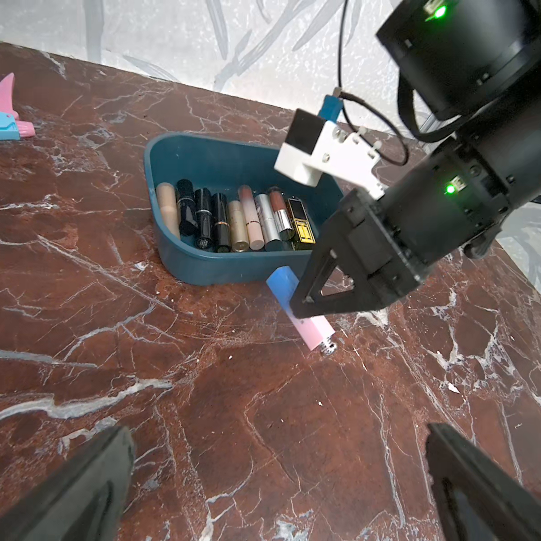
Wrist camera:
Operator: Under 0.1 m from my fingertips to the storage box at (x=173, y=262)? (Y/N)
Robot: N
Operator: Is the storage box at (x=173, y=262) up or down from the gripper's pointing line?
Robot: down
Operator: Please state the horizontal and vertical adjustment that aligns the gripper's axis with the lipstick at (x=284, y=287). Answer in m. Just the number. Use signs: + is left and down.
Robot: (-0.007, 0.044)
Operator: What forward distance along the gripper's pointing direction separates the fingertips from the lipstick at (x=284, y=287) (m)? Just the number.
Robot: 0.166
